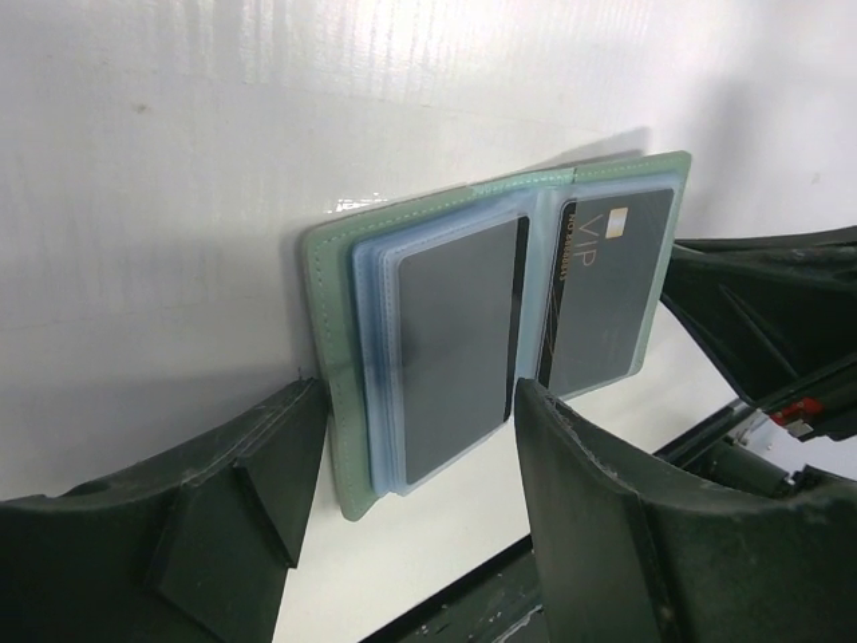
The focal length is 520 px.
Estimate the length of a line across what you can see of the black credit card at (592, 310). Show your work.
Actual size ≈ 8.4 cm
Edges: (574, 392), (619, 196)
Size in the image = √((619 − 574)² + (392 − 196)²) = 201 px
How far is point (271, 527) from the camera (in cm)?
10.2
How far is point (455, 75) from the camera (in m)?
0.139
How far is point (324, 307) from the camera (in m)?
0.136
